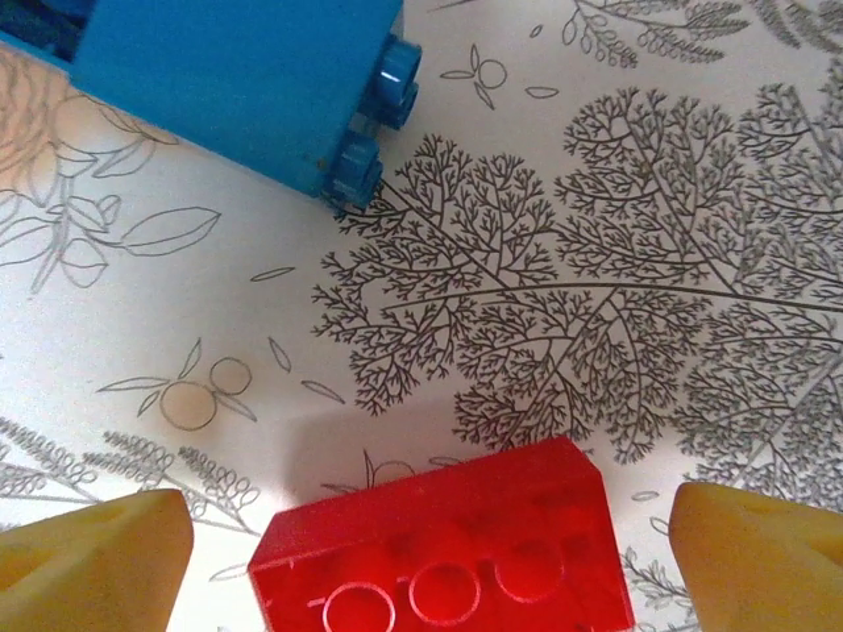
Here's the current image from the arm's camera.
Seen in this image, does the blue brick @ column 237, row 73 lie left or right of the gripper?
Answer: Left.
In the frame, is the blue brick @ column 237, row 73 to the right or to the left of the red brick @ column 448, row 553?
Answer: Left.
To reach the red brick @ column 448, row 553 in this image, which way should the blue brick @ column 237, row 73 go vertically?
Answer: Down.
